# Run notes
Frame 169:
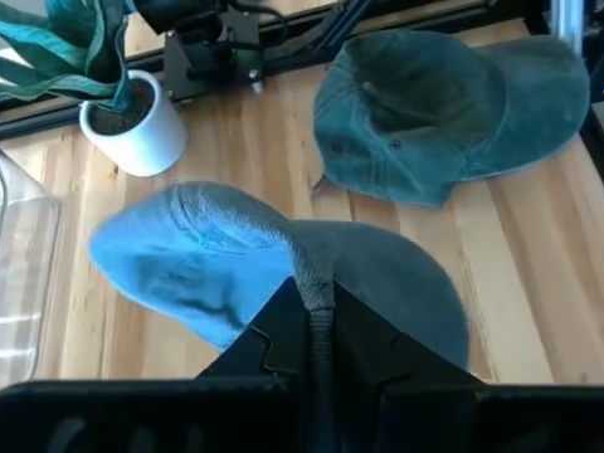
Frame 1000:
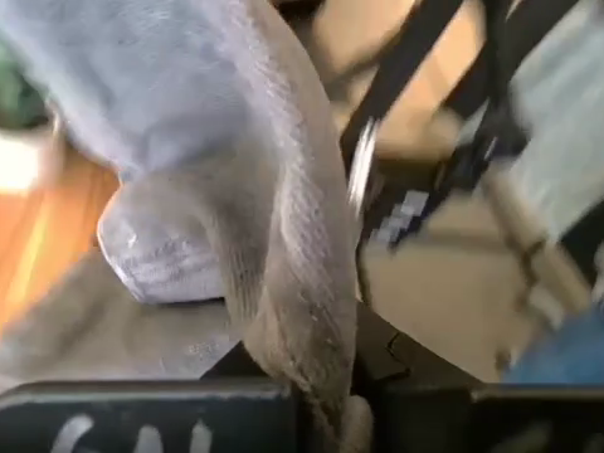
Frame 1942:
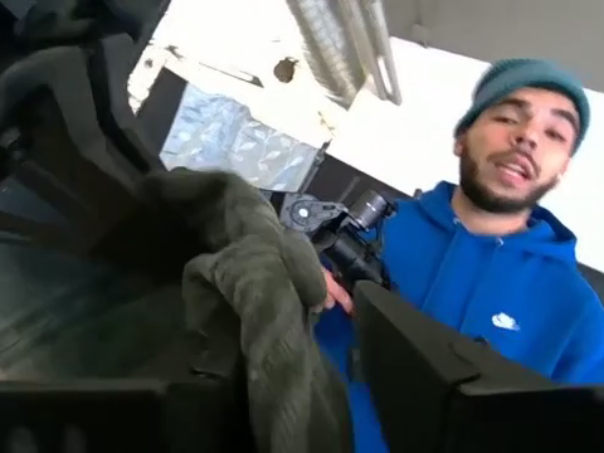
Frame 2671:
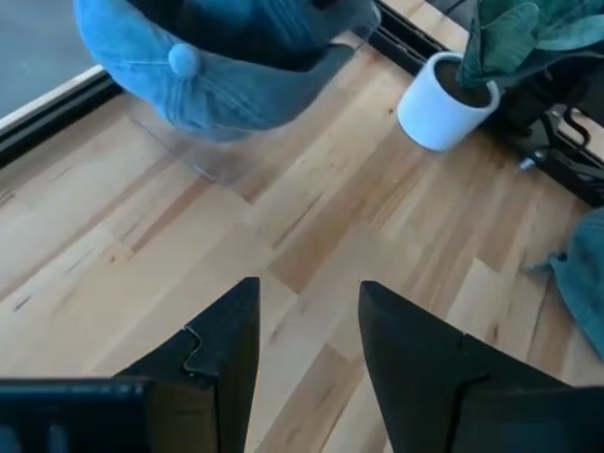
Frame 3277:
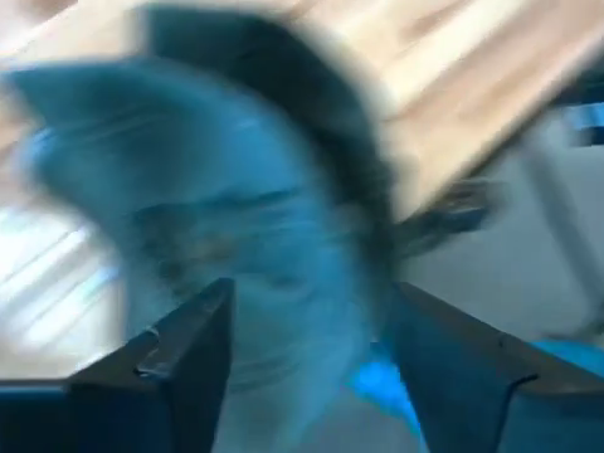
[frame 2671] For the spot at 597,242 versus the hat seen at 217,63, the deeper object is the spot at 597,242.
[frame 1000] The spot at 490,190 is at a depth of 97 inches.
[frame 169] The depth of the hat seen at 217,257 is 5 inches.
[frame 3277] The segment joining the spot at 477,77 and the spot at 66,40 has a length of 16 inches.
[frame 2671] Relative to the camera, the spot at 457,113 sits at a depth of 19 inches.
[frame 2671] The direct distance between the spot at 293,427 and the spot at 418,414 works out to 12 inches.
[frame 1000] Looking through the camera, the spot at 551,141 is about 91 inches away.
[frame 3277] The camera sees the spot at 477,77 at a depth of 18 inches.
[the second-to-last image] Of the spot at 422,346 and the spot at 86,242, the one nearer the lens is the spot at 422,346.
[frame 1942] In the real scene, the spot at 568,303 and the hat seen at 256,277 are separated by 28 inches, point to point.
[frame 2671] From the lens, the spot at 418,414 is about 3 inches away.
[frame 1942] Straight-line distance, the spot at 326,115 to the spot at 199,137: 61 inches.
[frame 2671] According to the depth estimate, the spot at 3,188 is 14 inches from the camera.
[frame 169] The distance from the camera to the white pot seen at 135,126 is 17 inches.
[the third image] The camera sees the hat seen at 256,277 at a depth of 4 inches.
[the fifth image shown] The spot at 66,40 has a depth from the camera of 12 inches.
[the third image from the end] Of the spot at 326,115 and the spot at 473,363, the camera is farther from the spot at 326,115.
